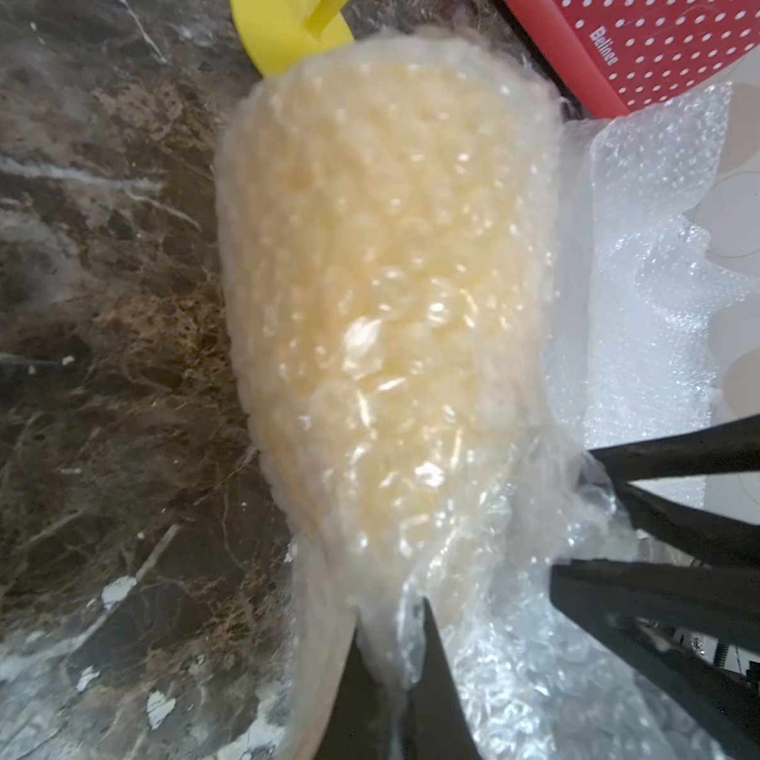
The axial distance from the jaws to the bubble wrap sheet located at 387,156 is 2cm.
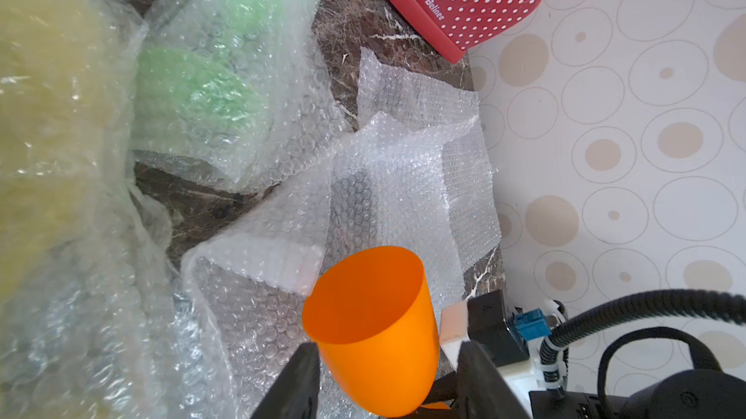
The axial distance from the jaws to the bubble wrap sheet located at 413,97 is 40cm.
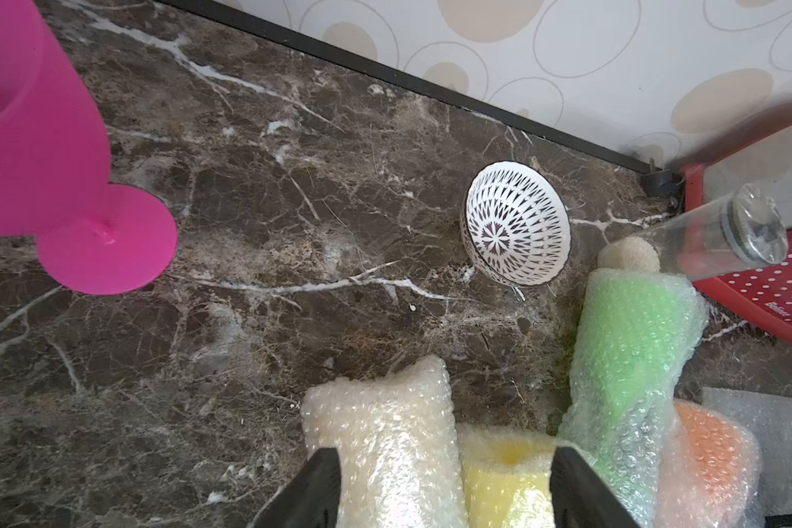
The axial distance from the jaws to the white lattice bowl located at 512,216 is 28cm.
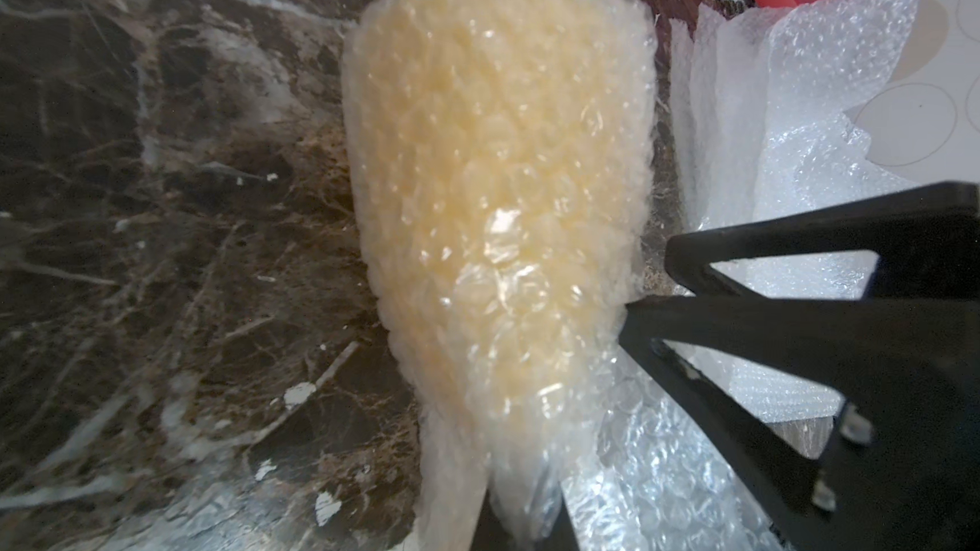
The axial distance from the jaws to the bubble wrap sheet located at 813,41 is 21cm.
